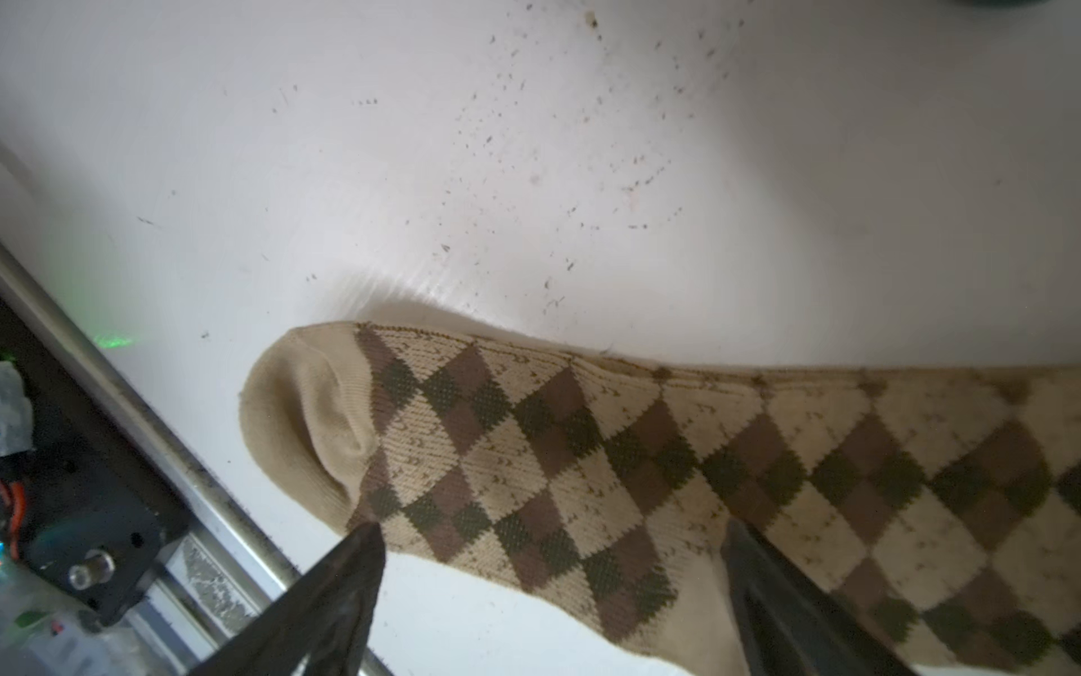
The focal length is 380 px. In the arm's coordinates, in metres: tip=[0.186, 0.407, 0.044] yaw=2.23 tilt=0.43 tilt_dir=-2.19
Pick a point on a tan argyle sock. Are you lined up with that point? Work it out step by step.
Tan argyle sock: at (561, 472)
Where the gripper would land: (561, 490)
Error right in the image ≈ 0.000 m
Error up in the image ≈ 0.006 m
Image right, in the arm's axes = (cos(yaw), sin(yaw)) = (cos(2.23), sin(2.23)) = (-0.612, 0.790)
Image up, in the arm's axes = (-sin(yaw), cos(yaw)) = (-0.790, -0.612)
Move = error right × image right + error up × image up = 0.000 × (-0.612, 0.790) + 0.006 × (-0.790, -0.612) = (-0.005, -0.004) m
Target = tip + move = (0.186, 0.407) + (-0.005, -0.004) = (0.181, 0.403) m
Distance to move = √((-0.005)² + (-0.004)²) = 0.006 m
Lined up (within 0.02 m)? 0.006 < 0.02, so yes
